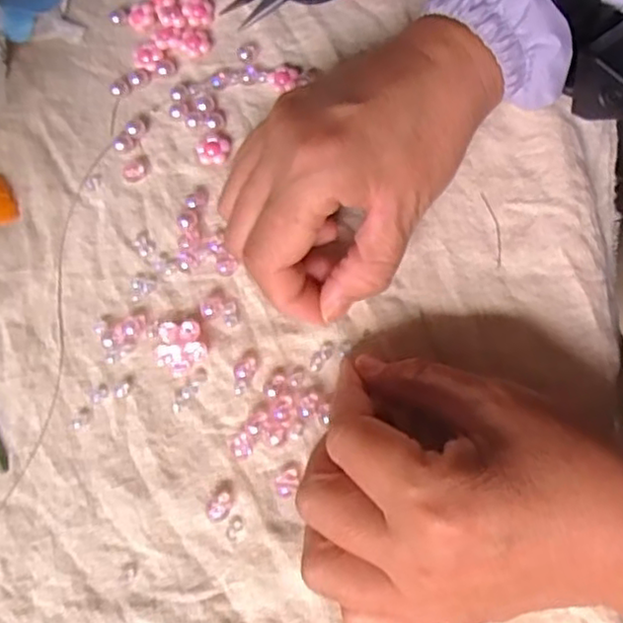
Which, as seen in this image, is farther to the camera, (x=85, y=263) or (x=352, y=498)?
(x=85, y=263)

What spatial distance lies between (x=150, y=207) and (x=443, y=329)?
5.99 inches

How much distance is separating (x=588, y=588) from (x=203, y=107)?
0.265m

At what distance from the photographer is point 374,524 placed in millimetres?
240

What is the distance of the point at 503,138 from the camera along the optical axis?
1.007ft

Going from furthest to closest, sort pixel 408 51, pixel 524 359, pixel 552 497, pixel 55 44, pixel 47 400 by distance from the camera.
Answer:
pixel 55 44 > pixel 47 400 > pixel 524 359 > pixel 408 51 > pixel 552 497

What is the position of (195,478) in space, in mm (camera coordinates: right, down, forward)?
(-45, 65, 302)

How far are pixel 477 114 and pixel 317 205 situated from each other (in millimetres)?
82

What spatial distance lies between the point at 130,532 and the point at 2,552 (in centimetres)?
5.0

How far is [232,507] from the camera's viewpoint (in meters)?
0.299

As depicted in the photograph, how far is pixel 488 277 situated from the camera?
299mm

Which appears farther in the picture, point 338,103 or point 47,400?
point 47,400

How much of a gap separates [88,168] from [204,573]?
18.9 centimetres

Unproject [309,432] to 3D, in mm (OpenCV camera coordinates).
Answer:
(2, 49, 299)

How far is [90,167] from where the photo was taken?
0.334 metres

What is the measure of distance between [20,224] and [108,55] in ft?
0.317

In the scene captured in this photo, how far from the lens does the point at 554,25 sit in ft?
0.807

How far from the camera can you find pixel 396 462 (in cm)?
23.4

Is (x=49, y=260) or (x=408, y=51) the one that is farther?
(x=49, y=260)

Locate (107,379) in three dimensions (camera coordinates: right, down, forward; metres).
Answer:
(-0.086, 0.026, 0.316)

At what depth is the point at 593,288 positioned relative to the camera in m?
0.290

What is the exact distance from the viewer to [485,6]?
0.831ft

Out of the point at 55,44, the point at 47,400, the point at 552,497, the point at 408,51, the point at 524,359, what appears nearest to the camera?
the point at 552,497
